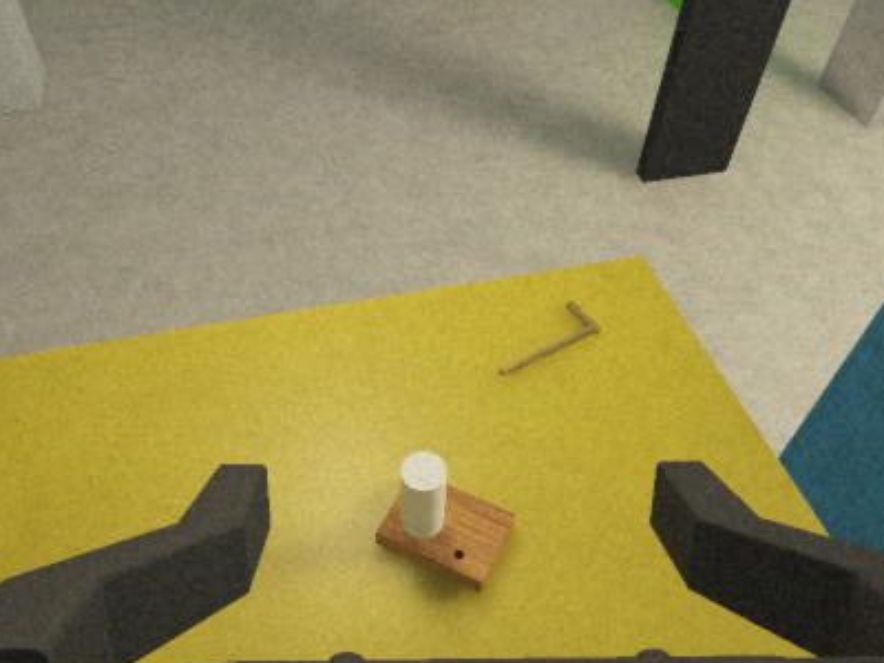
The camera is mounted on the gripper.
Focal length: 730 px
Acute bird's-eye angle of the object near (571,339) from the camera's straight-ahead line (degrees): 56°
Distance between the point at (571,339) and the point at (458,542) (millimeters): 179 mm
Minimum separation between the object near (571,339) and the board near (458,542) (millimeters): 98 mm
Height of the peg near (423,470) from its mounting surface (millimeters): 50 mm
